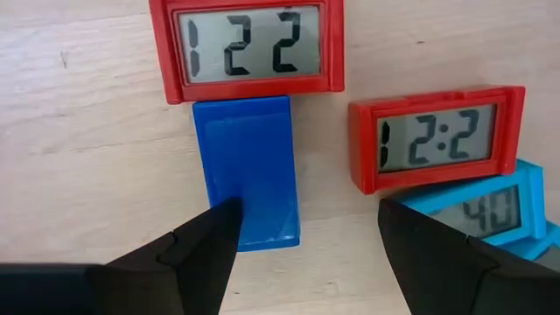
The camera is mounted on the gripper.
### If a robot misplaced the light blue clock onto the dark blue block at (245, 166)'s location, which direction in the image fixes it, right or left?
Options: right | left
right

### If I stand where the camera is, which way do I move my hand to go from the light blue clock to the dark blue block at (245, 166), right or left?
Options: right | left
left

